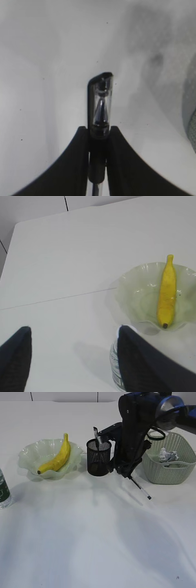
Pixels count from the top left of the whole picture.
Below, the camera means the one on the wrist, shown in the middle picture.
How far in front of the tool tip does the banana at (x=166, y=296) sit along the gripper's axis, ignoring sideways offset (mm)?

That'd be 353 mm.

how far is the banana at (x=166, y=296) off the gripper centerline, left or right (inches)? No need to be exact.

Around 9 in right.

